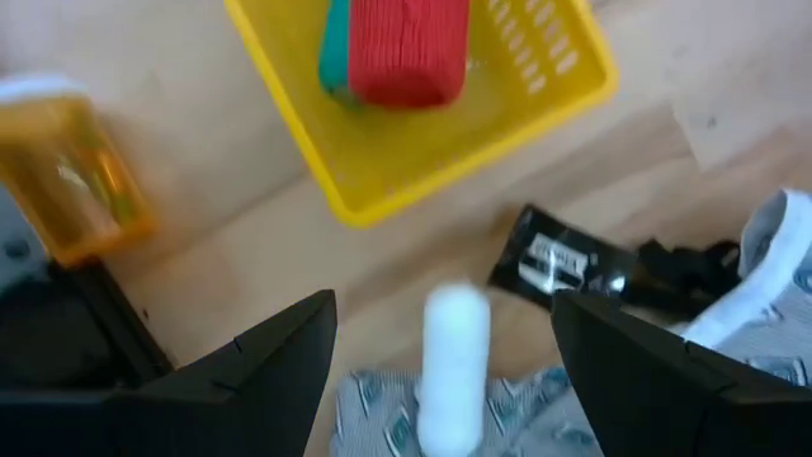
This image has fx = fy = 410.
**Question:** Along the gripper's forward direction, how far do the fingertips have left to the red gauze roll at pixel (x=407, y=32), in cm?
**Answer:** 3.9 centimetres.

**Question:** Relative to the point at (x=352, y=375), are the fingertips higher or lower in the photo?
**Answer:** Higher.

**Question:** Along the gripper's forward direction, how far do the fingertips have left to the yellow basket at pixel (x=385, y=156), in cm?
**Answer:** 10.2 centimetres.

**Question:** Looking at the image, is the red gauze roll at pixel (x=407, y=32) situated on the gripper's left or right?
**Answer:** Left.

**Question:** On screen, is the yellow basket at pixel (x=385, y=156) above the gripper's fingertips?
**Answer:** Yes.

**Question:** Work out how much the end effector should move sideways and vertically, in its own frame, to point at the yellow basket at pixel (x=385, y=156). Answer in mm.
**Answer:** Left 22 millimetres, up 22 millimetres.

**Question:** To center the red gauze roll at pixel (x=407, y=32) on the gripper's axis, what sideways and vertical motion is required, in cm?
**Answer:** Left 1.1 centimetres, up 7.0 centimetres.

